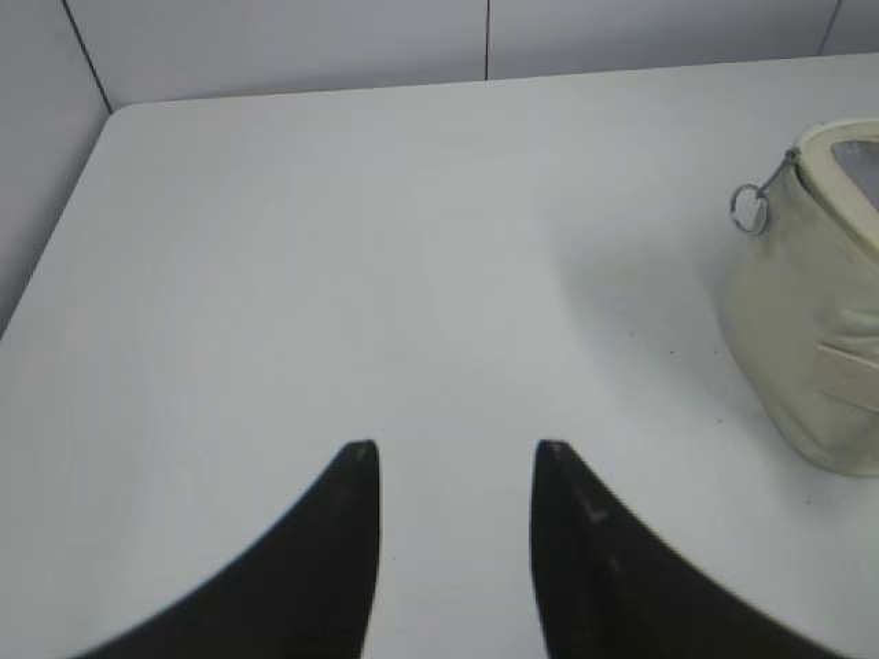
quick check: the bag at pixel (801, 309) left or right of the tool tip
Right.
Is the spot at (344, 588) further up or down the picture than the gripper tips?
Down.
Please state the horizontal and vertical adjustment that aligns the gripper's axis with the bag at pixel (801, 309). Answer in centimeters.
Right by 19.2 centimeters and down by 6.1 centimeters.
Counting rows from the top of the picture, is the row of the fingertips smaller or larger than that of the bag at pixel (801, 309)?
Larger.
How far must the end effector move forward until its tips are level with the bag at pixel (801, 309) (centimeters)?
Around 24.4 centimeters.
